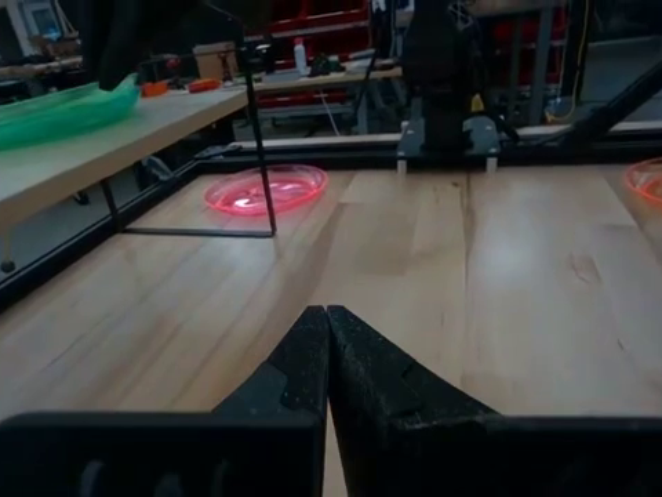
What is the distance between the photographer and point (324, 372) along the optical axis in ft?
0.236

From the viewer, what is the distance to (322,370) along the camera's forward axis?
0.072 m

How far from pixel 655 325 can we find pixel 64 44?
155.65 inches

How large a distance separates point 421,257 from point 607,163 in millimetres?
309

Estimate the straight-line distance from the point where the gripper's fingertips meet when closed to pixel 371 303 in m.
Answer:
0.231

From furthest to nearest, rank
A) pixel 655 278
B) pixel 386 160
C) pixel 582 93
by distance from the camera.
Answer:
pixel 582 93 > pixel 386 160 > pixel 655 278

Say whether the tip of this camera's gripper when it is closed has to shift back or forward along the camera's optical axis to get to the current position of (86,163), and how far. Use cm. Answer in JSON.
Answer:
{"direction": "forward", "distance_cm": 10.9}

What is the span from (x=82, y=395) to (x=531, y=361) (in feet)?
0.903

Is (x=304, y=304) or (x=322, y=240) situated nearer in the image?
(x=304, y=304)

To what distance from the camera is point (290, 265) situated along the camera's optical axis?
40.3 centimetres

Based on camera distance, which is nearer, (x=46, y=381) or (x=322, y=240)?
(x=46, y=381)

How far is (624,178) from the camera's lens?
1.666 ft

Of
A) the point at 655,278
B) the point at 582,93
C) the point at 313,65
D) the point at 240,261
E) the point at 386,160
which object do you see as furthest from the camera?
the point at 582,93

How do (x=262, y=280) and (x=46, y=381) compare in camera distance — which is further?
(x=262, y=280)

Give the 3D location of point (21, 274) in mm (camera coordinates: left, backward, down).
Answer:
(302, -408, 25)

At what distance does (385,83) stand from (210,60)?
45.98 inches

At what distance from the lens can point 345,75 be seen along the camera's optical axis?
2.532 m

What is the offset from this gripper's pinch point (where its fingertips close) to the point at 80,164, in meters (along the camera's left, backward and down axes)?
(0.127, -0.106, -0.063)

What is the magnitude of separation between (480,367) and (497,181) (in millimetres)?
320

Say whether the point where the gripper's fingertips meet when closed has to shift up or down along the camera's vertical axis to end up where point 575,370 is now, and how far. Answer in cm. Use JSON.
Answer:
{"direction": "down", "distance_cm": 4.8}

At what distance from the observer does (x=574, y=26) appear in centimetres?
297.1

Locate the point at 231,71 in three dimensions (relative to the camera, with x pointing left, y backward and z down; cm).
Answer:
(68.2, -299.3, -120.2)

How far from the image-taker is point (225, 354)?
0.972 feet

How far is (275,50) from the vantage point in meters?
2.901

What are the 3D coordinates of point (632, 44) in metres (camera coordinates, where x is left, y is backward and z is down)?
(-2.279, -3.604, -1.546)

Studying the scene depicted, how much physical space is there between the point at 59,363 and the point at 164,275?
0.128 meters

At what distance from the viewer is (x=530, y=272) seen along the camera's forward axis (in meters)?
0.357
